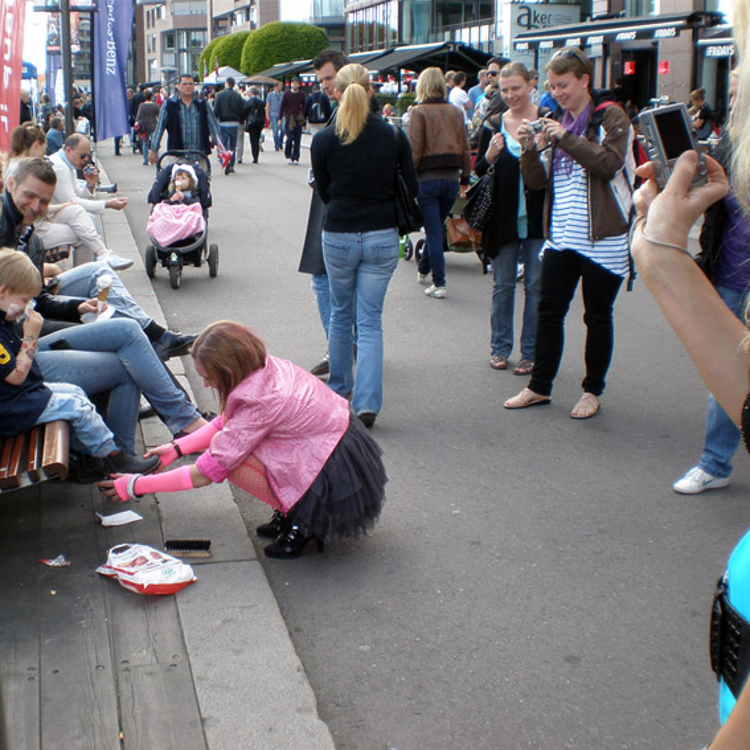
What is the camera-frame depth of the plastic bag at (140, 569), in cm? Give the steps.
Opposite edges: (108, 550), (189, 585)
Physical size across the line of sight: about 32.5 cm
Size in pixels = sqrt((189 - 108)^2 + (585 - 550)^2) = 88 px
Focal length: about 1050 px
Distance = focal length * physical size / size in pixels = 1050 * 32.5 / 88 = 387.8 cm
